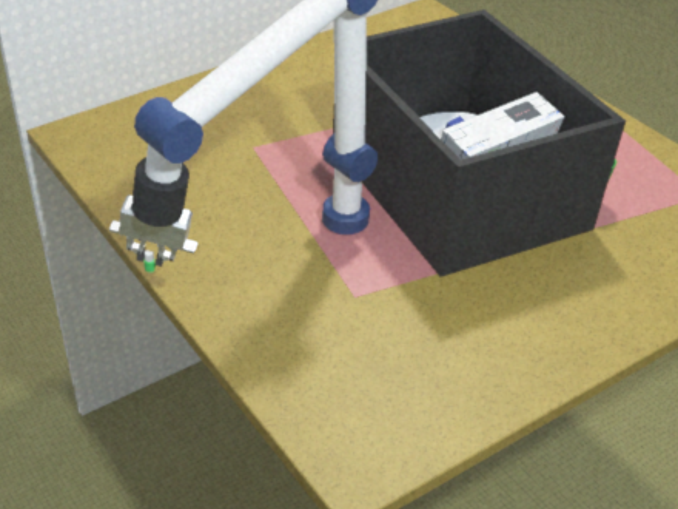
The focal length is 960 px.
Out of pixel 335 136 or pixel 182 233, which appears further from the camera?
pixel 335 136

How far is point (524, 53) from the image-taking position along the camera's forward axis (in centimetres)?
170.2

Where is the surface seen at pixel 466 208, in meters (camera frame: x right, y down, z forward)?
(0.193, -0.069, 1.495)

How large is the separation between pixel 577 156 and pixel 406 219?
288mm

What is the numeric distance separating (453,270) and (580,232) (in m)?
0.246

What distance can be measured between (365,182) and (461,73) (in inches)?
11.97

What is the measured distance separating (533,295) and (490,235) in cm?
11.7

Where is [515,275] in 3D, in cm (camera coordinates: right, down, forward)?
(28.4, 3.4, 158.6)

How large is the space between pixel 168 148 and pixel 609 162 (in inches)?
29.75

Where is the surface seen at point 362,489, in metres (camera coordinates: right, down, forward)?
(0.031, 0.308, 1.256)

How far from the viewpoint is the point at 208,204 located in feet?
5.549

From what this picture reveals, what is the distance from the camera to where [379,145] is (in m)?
1.646

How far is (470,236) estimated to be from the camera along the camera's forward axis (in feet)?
5.061

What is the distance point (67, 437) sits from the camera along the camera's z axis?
236.3 cm

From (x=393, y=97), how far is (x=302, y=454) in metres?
0.604

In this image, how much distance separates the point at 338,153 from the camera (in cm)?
155.5

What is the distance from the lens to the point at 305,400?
1.365 meters

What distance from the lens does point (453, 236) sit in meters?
1.524

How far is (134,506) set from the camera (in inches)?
87.54
